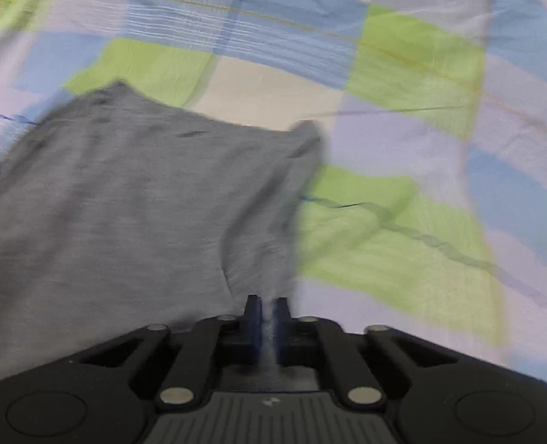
The spot at pixel 394,198 is how far from the spot at pixel 87,80 (centimeters)? 40.9 centimetres
Work out how far the spot at pixel 483,135 is from the camera's viewpoint. I need it in centimeters. 35.5 centimetres
How much distance separates the camera from the spot at pixel 87,80 (centimeters)? 36.1 centimetres
Estimate the camera's range to the spot at pixel 437,119. I need it in centimeters. 36.7 centimetres
From where this photo was taken, how far away is the spot at pixel 179,267 (centimeters)? 16.2 centimetres
